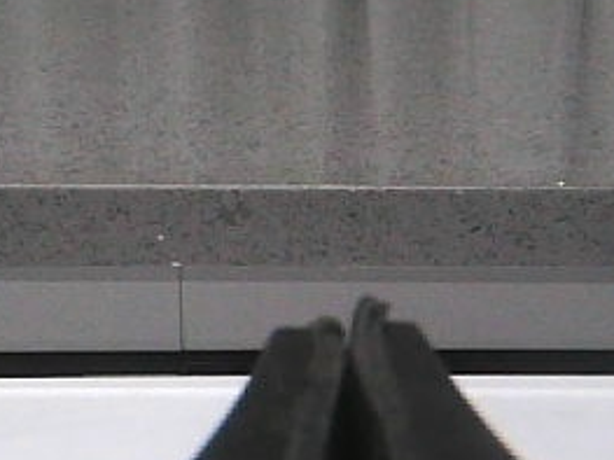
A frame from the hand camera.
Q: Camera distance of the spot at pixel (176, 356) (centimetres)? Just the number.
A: 54.6
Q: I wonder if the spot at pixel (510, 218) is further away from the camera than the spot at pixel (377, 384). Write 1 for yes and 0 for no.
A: 1
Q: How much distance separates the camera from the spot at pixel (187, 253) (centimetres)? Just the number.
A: 51.5
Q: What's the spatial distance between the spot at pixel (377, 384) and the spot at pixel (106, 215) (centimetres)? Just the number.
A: 41.9
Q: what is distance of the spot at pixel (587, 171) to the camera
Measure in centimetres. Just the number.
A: 52.4
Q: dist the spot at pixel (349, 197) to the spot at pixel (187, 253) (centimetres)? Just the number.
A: 7.6
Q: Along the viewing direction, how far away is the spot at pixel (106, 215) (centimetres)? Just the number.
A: 50.7
